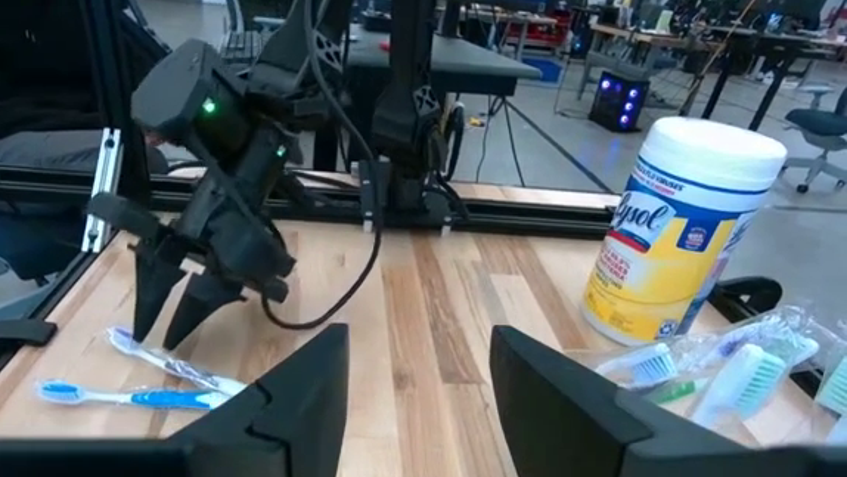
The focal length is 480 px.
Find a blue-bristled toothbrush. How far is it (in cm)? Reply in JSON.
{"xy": [648, 362], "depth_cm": 23.6}
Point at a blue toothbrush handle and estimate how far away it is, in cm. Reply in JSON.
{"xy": [157, 399], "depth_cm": 36.7}
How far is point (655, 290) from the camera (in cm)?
44.8
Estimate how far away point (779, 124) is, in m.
4.422
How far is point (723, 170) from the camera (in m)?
0.388
